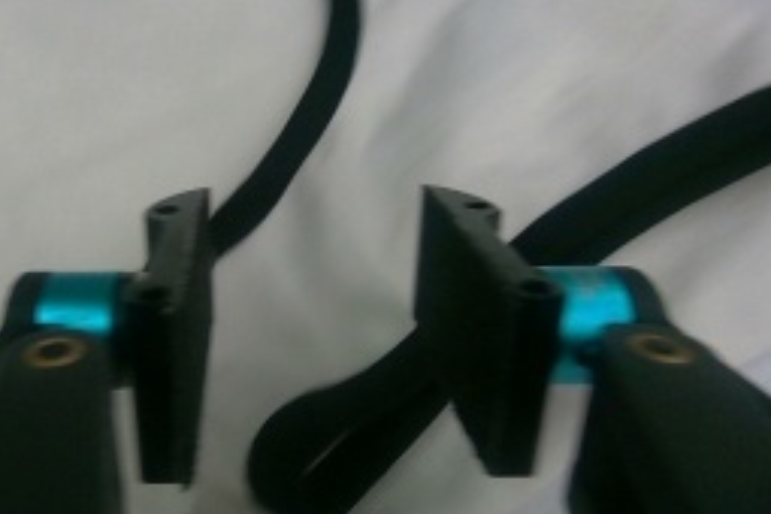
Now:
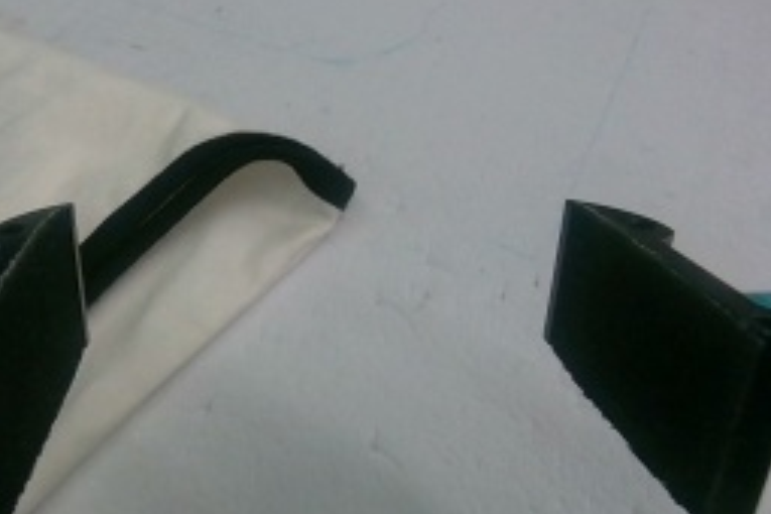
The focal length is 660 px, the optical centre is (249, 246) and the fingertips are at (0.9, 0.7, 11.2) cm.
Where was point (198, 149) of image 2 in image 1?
out of view
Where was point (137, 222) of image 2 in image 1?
[688, 165]
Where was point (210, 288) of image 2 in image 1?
[770, 287]
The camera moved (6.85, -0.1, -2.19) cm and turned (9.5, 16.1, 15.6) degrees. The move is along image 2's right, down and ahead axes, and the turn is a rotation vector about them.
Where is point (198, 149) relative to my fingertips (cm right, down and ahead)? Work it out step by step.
Same point in image 1: out of view, so can't triangulate
Depth by eye ≈ 18.7 cm
Right of the camera = (x − centre x) × depth ÷ focal length = (198 − 249) × 18.7 ÷ 660 = -1.4 cm
Down from the camera = (y − centre y) × depth ÷ focal length = (149 − 246) × 18.7 ÷ 660 = -2.7 cm
Offset = (right, down, depth) − fingertips = (-1.4, -2.7, 18.7) − (0.9, 0.7, 11.2) = (-2.3, -3.4, 7.5) cm
Would closing now pinch that exact spot? no
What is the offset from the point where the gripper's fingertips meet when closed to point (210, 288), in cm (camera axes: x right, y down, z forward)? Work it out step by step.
Same point in image 1: (770, 287)
Lens distortion: small
Corrected for the turn = (770, 287) rotated by (-9.5, -16.1, -15.6) degrees = (529, 284)
Disparity in x = 529 − 210 = 319 px
Pixels from centre = 529 − 249 = 280 px
Depth = (focal length × move right − pixels from centre × move ahead) ÷ disparity = (660 × 6.85 − 280 × (-2.19)) ÷ 319 = (4521 − (-613.2)) ÷ 319 = 5134.2 ÷ 319 = 16.1 cm
Right of the camera = (x − centre x) × depth ÷ focal length = (210 − 249) × 16.1 ÷ 660 = -1.0 cm
Down from the camera = (y − centre y) × depth ÷ focal length = (288 − 246) × 16.1 ÷ 660 = 1.0 cm
Offset = (right, down, depth) − fingertips = (-1.0, 1.0, 16.1) − (0.9, 0.7, 11.2) = (-1.9, 0.3, 4.9) cm
Would closing now pinch that exact spot? no
